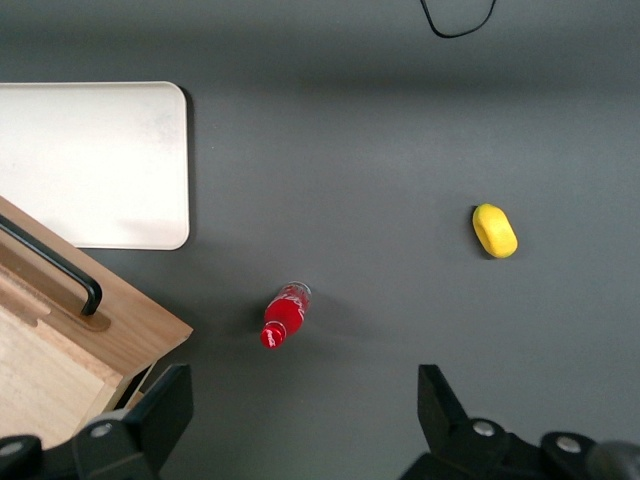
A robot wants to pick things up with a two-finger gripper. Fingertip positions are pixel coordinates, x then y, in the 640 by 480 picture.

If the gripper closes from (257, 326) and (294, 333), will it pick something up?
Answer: Yes

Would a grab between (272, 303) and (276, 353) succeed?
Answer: Yes

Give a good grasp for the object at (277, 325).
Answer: [[259, 319], [293, 338]]

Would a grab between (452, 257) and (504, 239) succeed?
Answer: No

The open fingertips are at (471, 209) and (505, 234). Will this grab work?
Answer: No

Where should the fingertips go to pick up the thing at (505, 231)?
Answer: [[471, 241], [512, 222]]

